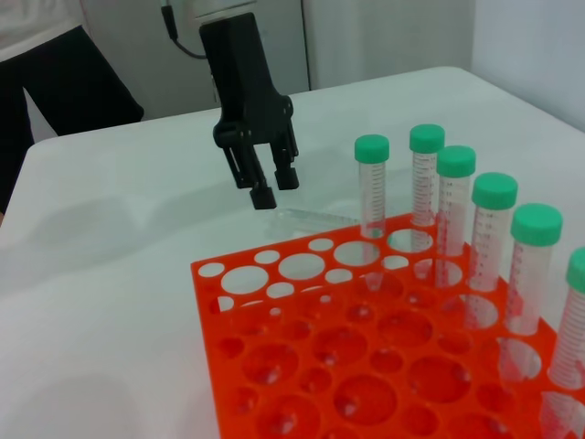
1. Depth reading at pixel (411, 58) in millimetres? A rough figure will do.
roughly 1108 mm
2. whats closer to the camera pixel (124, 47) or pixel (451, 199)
pixel (451, 199)
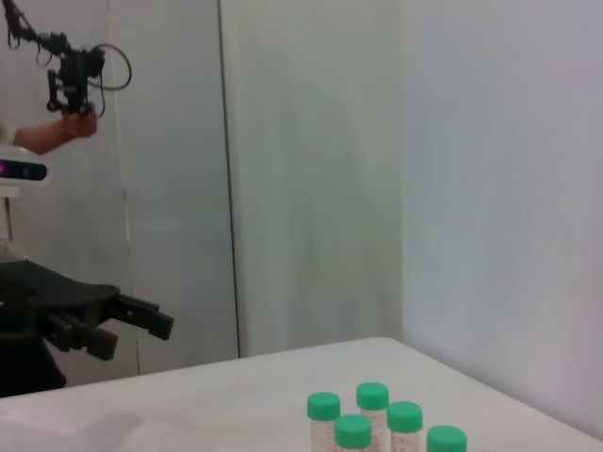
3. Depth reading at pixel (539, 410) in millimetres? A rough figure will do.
roughly 662 mm
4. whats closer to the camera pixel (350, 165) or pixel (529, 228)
pixel (529, 228)
